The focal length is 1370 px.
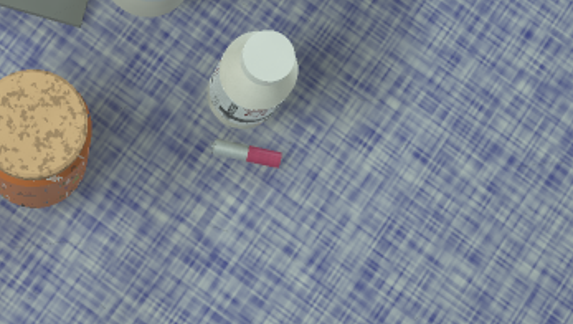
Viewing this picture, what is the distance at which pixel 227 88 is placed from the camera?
0.81m

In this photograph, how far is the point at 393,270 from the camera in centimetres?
89.7

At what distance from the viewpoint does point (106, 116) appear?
880 millimetres

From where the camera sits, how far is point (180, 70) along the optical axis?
0.89m
